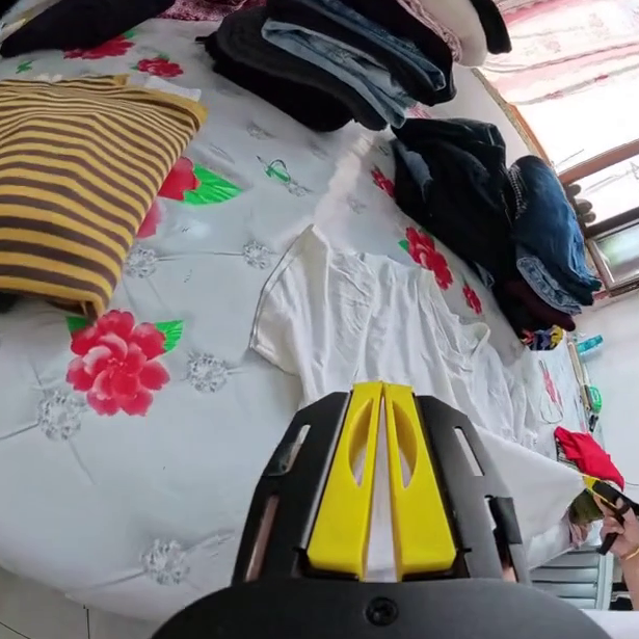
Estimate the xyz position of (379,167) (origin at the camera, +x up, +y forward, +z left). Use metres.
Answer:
(0.378, 0.675, -0.129)

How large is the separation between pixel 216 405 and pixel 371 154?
68.8 cm

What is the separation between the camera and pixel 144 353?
233 mm

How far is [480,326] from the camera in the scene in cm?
62.3

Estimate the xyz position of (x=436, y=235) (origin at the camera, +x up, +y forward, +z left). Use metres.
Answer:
(0.219, 0.683, -0.279)

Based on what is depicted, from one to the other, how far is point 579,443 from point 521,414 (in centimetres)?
45.9

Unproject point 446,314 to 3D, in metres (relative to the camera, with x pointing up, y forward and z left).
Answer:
(0.017, 0.540, -0.245)

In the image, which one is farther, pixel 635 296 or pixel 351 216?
pixel 635 296

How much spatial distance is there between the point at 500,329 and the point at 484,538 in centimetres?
83.8

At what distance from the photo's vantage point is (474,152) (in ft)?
1.91

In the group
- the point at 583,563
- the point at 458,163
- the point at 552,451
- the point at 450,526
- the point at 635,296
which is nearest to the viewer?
the point at 450,526

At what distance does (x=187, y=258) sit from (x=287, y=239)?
136mm

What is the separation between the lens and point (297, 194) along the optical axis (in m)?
0.44

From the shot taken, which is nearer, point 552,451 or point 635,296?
point 552,451

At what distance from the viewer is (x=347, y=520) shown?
0.199 ft

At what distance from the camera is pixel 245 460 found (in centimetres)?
23.5

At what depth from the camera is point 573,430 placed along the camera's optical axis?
1.00 metres

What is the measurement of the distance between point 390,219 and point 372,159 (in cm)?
21.0

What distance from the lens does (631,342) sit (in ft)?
4.93

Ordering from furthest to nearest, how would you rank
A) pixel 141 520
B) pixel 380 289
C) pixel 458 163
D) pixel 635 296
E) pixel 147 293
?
pixel 635 296, pixel 458 163, pixel 380 289, pixel 147 293, pixel 141 520

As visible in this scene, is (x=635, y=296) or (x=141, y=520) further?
(x=635, y=296)

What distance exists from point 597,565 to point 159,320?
252.7 cm

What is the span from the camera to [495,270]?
2.391 ft
